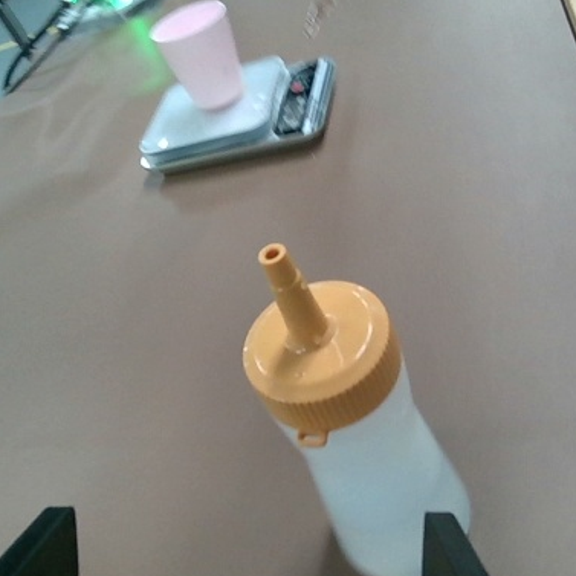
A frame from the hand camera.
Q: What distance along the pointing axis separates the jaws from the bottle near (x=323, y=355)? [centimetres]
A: 3.2 centimetres
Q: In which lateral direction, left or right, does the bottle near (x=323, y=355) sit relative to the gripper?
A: Right
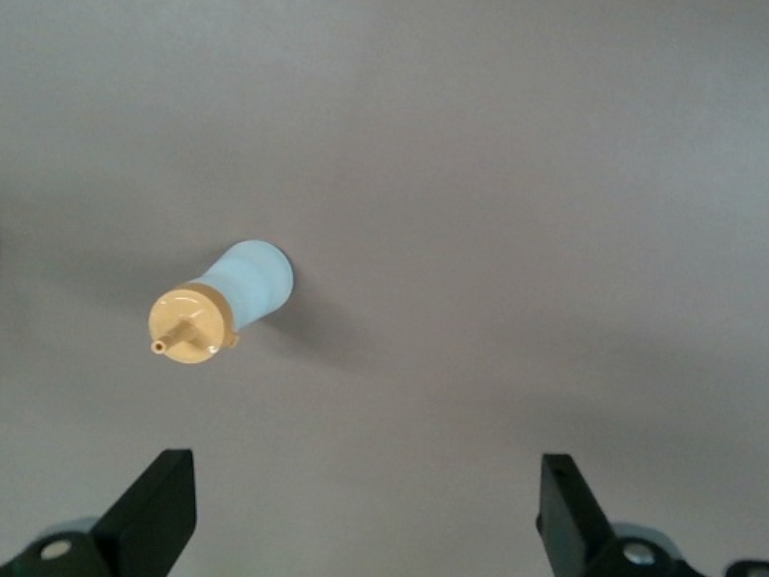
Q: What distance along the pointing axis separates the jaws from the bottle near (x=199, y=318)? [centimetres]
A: 23.2 centimetres
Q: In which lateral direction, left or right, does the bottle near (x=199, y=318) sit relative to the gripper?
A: Left
